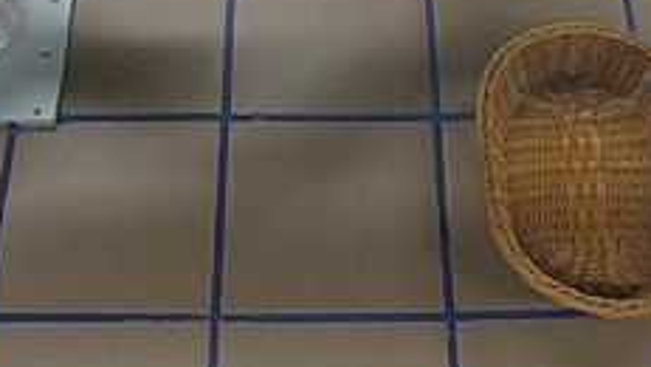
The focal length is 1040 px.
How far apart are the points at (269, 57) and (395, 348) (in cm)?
38.1
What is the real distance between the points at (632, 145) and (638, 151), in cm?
0.9
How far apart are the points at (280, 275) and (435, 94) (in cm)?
28.2
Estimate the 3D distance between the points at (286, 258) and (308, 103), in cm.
19.6
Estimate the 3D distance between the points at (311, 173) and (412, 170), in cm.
11.2
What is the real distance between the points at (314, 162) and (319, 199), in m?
0.047
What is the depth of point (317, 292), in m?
1.078
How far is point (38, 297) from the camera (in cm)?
107.8
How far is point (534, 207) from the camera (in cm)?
110.3
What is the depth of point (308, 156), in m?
1.155
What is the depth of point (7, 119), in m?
1.178
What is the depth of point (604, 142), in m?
1.143
